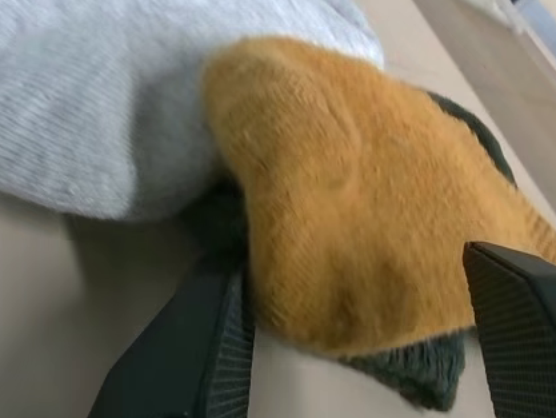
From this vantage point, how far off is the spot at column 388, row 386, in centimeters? 12.2 cm
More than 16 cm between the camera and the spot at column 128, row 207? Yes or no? no
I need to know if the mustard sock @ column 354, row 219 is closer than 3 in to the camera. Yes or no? no
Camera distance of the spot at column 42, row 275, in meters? 0.090 m
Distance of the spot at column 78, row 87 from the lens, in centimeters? 9.7 cm
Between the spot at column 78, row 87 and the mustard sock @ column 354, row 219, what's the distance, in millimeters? 56 mm
